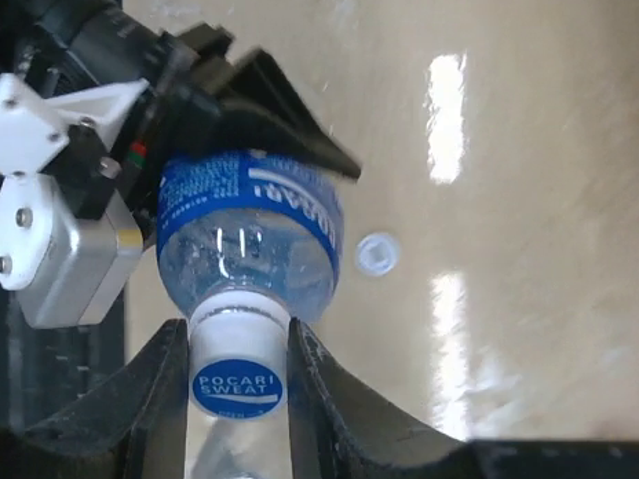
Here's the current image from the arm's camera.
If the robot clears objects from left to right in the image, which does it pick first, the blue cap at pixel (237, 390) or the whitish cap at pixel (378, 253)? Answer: the blue cap
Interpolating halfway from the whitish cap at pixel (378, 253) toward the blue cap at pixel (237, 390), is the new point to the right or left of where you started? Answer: left
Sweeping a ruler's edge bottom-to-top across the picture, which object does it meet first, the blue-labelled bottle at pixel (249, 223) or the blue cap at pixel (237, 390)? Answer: the blue cap
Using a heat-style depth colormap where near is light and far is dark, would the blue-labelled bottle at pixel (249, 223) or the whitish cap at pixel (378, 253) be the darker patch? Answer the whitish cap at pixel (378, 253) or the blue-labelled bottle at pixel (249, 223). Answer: the whitish cap
